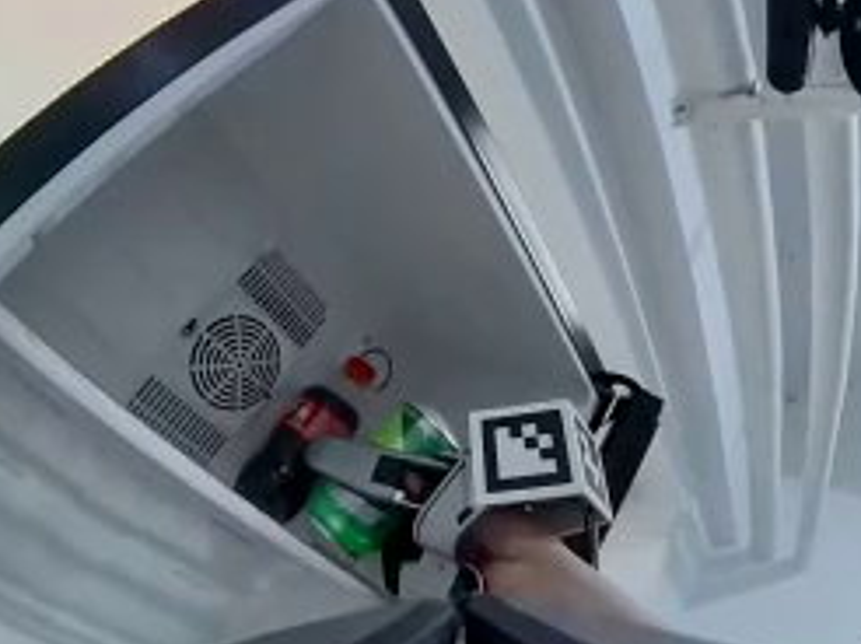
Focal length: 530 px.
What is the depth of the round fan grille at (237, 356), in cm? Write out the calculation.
Actual size ≈ 8.1 cm
Edges: (199, 395), (268, 326)
Size in the image = √((268 − 199)² + (395 − 326)²) = 98 px
Distance = focal length × actual size / size in the image = 530 × 8.1 / 98 = 43.8 cm
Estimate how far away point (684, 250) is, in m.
1.311
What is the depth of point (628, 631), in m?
0.084
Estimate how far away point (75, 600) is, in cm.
33.5
